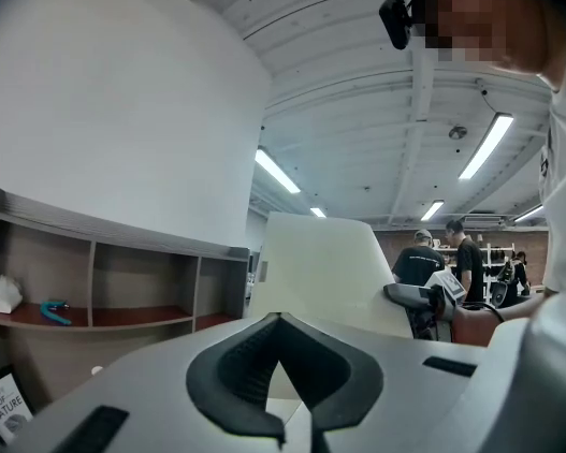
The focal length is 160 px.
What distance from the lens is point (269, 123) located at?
213.9 cm

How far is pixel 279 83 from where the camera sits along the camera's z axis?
59.03 inches

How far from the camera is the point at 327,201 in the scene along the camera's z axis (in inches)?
181.98

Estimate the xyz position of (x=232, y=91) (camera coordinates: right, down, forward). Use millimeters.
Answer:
(-348, -961, 929)

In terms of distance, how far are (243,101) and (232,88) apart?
0.414 ft

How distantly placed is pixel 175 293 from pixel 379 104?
2.646 metres

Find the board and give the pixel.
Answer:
(324,267)

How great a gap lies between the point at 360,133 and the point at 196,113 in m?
2.281

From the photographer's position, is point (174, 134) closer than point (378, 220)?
Yes

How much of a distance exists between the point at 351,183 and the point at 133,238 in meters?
3.842

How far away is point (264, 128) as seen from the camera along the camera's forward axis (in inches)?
87.48

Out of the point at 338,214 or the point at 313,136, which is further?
the point at 338,214

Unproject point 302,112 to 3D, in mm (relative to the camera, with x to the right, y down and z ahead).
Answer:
(264, -1517, 1892)

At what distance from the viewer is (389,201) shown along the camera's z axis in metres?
4.007

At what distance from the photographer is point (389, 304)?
219 mm

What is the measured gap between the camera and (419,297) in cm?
20.5

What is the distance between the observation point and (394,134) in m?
1.968

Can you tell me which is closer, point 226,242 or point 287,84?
point 226,242
